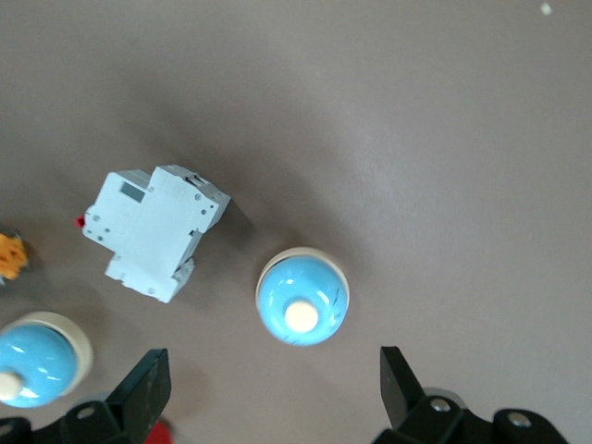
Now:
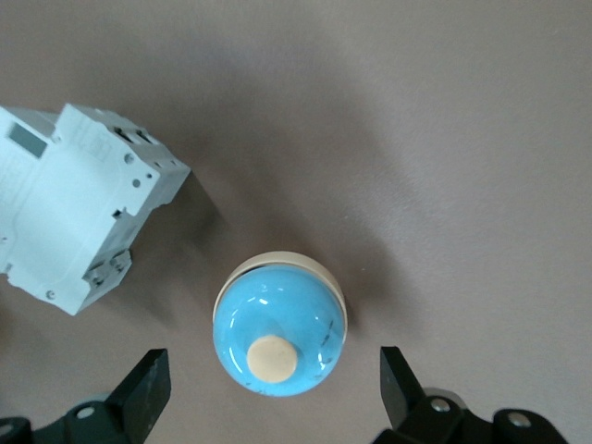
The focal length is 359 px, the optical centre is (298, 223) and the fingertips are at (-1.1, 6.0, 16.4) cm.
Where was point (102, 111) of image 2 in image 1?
[171, 166]
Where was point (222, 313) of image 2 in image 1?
[263, 292]
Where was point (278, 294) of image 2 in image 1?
[300, 275]
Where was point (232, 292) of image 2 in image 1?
[269, 278]
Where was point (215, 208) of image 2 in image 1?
[250, 222]
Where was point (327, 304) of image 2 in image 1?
[334, 279]
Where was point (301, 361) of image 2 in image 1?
[320, 317]
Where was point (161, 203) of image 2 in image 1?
[215, 222]
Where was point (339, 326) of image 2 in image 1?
[342, 292]
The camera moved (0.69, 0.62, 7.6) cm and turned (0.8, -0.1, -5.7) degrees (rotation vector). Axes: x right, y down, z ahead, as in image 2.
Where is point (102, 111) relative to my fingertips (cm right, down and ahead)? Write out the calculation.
Match in image 1: (171, 166)
Lens distortion: small
Without the rotation = (171, 166) rotated by (-0.8, 0.1, 5.7) degrees = (178, 159)
Parallax in x = 178 - 102 = 76 px
Pixels from centre = 178 - 298 = -120 px
Depth = (focal length * move right - pixels from centre * move ahead) / parallax = (359 * 0.69 - (-120) * 7.6) / 76 = (247.71 - (-912)) / 76 = 1159.71 / 76 = 15.3 cm
Right of the camera = (x - centre x) * depth / focal length = (102 - 298) * 15.3 / 359 = -8.4 cm
Down from the camera = (y - centre y) * depth / focal length = (111 - 223) * 15.3 / 359 = -4.8 cm
Offset = (right, down, depth) - fingertips = (-8.4, -4.8, 15.3) - (-1.1, 6.0, 16.4) = (-7.3, -10.8, -1.1) cm
Between the fingers? no
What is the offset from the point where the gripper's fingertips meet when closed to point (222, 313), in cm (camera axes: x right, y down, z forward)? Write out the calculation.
Match in image 1: (263, 292)
Lens distortion: small
Without the rotation = (263, 292) rotated by (-0.8, 0.1, 5.7) degrees = (257, 293)
Parallax in x = 257 - 222 = 35 px
Pixels from centre = 257 - 298 = -41 px
Depth = (focal length * move right - pixels from centre * move ahead) / parallax = (359 * 0.69 - (-41) * 7.6) / 35 = (247.71 - (-311.6)) / 35 = 559.31 / 35 = 16.0 cm
Right of the camera = (x - centre x) * depth / focal length = (222 - 298) * 16.0 / 359 = -3.4 cm
Down from the camera = (y - centre y) * depth / focal length = (313 - 223) * 16.0 / 359 = 4.0 cm
Offset = (right, down, depth) - fingertips = (-3.4, 4.0, 16.0) - (-1.1, 6.0, 16.4) = (-2.3, -2.0, -0.4) cm
Between the fingers? no
